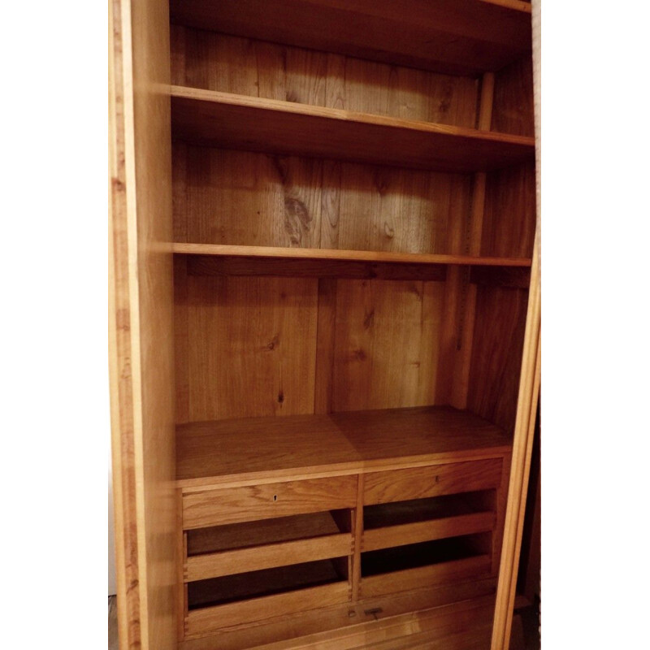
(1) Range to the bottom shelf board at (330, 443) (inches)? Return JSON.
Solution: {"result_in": 61.1}
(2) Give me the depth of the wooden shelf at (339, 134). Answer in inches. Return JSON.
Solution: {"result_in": 56.9}
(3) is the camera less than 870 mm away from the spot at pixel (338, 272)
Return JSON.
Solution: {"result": false}
